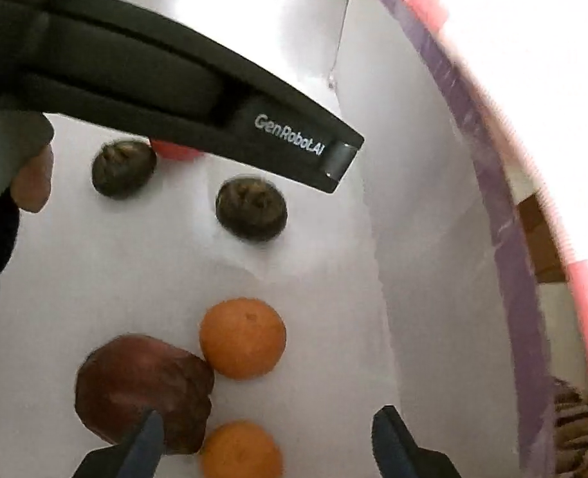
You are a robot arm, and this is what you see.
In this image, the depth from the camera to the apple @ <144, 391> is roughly 162 mm.
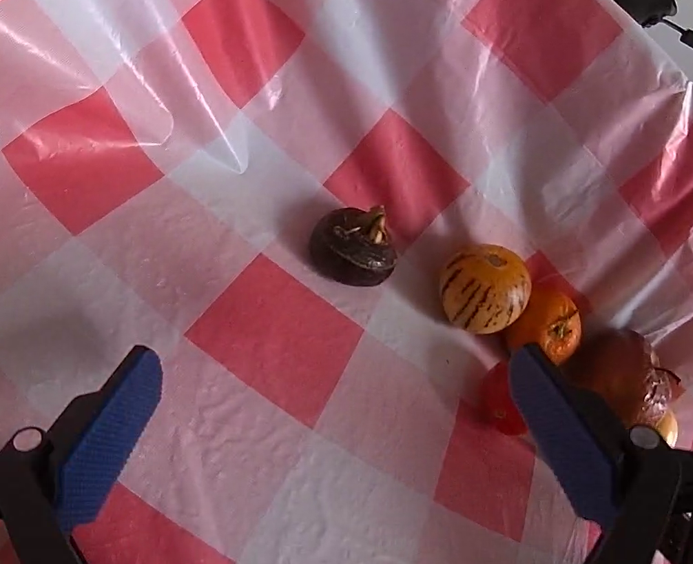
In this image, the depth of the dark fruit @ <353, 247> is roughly 184 mm.
